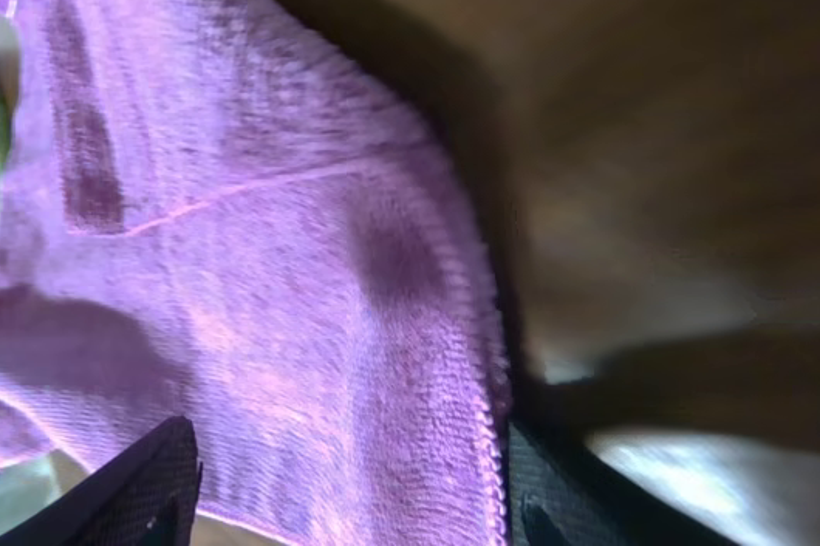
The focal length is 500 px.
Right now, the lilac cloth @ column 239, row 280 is 2.9 in from the gripper tips.
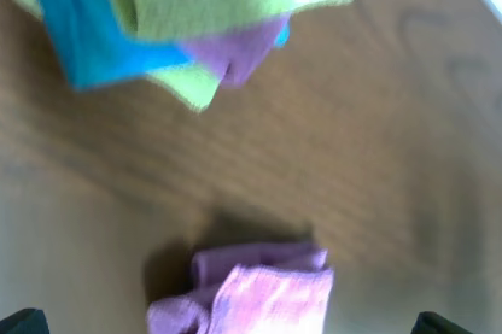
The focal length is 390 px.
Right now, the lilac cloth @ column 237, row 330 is 7.2 in from the gripper tips.
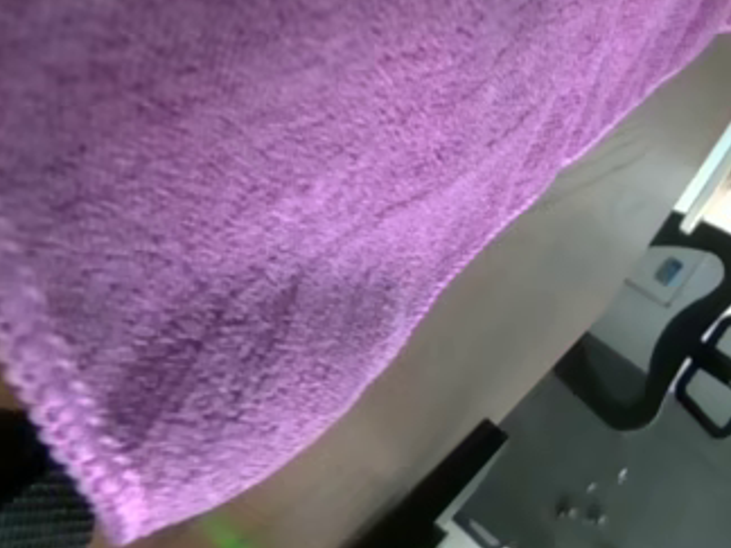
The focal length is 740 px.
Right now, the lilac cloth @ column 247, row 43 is 2.3 in from the gripper tips.
